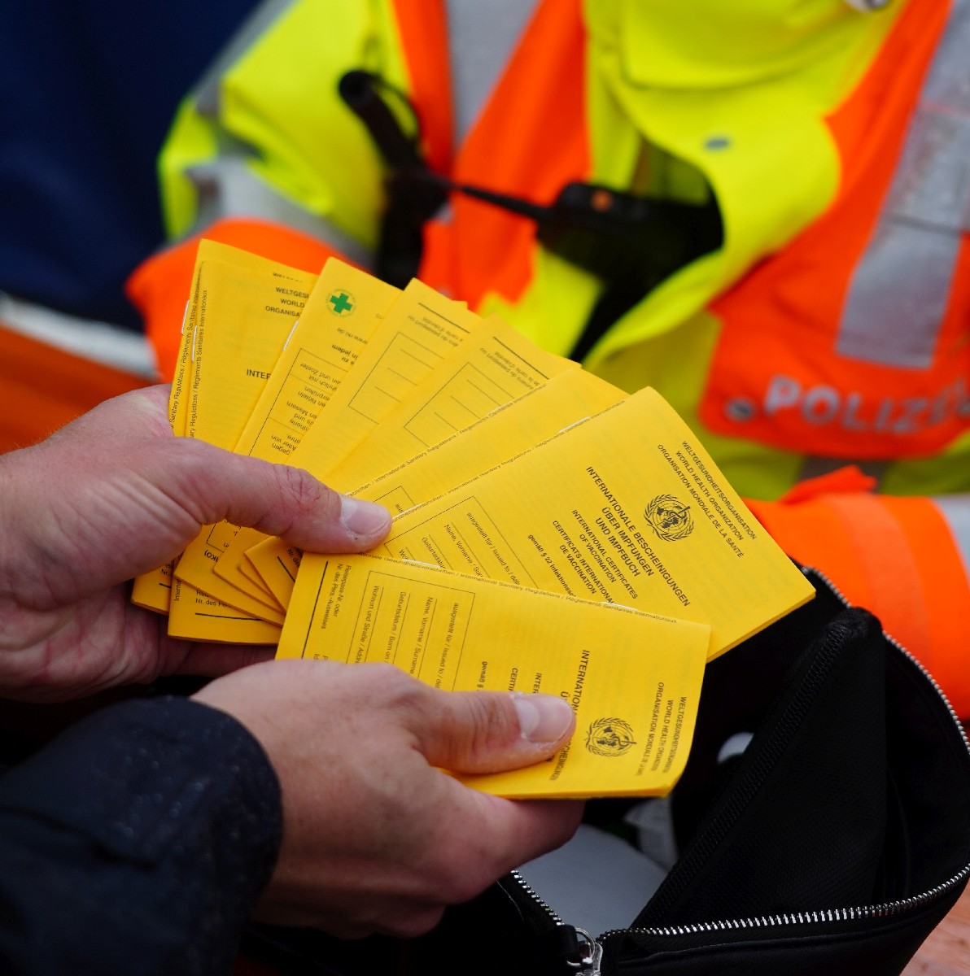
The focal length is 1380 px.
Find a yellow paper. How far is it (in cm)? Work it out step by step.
Pixel: (517, 655)
Endpoints: (297, 582), (692, 726)
Span in pixels = √((692 − 297)² + (726 − 582)²) = 420 px
True span ≈ 12.8 cm
Depth = focal length × true span ÷ span in pixels = 1380 × 12.8 ÷ 420 = 42.1 cm
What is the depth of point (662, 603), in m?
0.426
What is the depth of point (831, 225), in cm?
60.5
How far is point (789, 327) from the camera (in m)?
0.620
